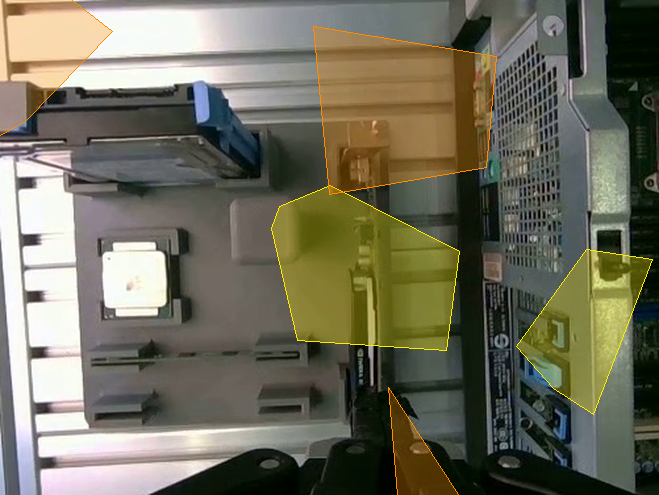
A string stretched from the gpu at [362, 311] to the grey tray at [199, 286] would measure 13.3 centimeters.
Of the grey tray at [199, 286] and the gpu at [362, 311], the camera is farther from the grey tray.
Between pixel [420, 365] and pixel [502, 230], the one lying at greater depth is pixel [420, 365].
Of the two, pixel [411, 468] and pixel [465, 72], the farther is pixel [465, 72].
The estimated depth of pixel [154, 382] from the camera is 36.6 centimeters.
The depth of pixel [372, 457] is 10.3 centimeters.
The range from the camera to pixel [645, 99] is 34.2 centimeters.
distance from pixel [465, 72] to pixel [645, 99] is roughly 12.6 centimeters
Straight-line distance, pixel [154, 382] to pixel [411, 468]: 30.5 centimeters.
